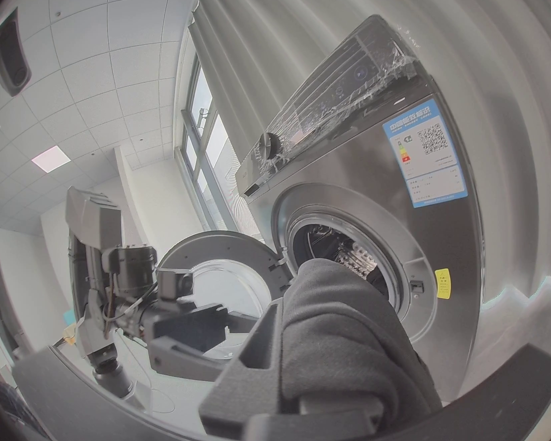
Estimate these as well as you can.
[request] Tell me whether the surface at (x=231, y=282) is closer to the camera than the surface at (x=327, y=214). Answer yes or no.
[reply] No.
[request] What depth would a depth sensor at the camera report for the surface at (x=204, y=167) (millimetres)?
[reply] About 2715 mm.
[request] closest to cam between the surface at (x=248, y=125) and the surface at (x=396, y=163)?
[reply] the surface at (x=396, y=163)
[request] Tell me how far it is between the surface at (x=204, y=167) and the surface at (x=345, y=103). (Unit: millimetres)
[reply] Close to 2929 mm.
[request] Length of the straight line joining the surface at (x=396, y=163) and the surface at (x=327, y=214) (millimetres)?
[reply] Around 166 mm.
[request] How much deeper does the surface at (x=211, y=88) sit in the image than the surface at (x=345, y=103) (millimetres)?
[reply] It's 992 mm deeper.
